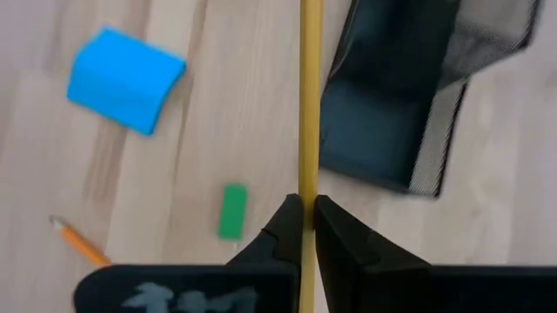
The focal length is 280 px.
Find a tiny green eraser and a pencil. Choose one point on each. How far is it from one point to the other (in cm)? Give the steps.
Tiny green eraser: at (235, 198), depth ~ 24.5 cm
Pencil: at (70, 235), depth ~ 23.2 cm
Difference across the image ~ 13.8 cm
Depth difference = 24.5 - 23.2 = 1.3 cm
Total distance = sqrt(difference across the image**2 + depth difference**2) = sqrt(13.8**2 + 1.3**2) = 13.9 cm
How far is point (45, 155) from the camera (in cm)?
23.5
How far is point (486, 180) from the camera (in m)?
0.283
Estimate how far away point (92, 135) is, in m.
0.241
